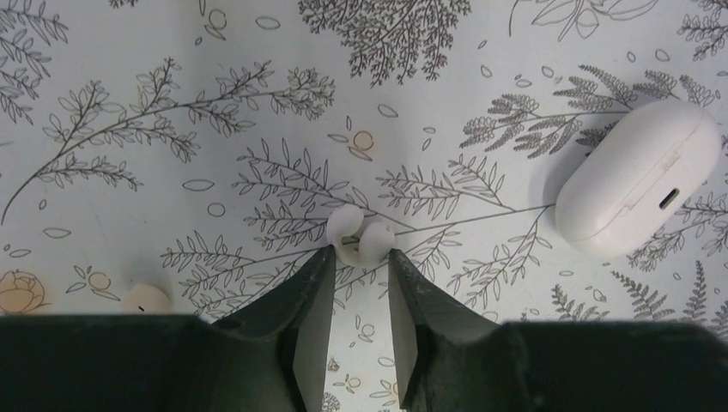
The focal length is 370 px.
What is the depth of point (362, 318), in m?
0.16
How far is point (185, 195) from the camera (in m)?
0.14
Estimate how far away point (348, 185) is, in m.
0.14
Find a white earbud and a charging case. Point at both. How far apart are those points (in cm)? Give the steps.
White earbud: at (344, 222), depth ≈ 14.9 cm
Charging case: at (653, 159), depth ≈ 13.1 cm
Gap across the image ≈ 11.4 cm
Depth gap = 14.9 − 13.1 = 1.8 cm
Total distance = √(gap across the image² + depth gap²) = √(11.4² + 1.8²) = 11.5 cm
